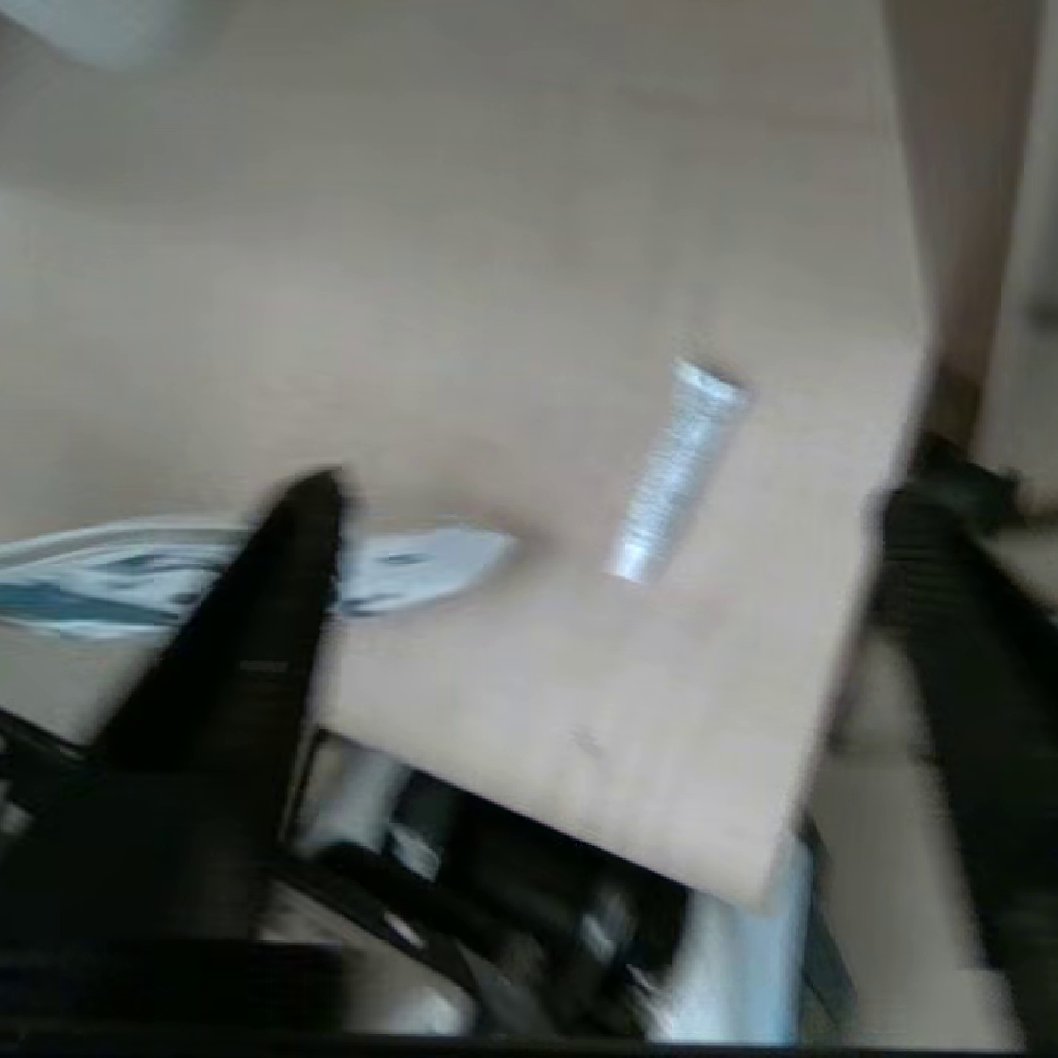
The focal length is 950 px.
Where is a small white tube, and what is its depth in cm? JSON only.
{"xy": [710, 401], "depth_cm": 30.3}
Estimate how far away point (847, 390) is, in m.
0.284
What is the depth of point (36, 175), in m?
0.467
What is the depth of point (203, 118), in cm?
42.3
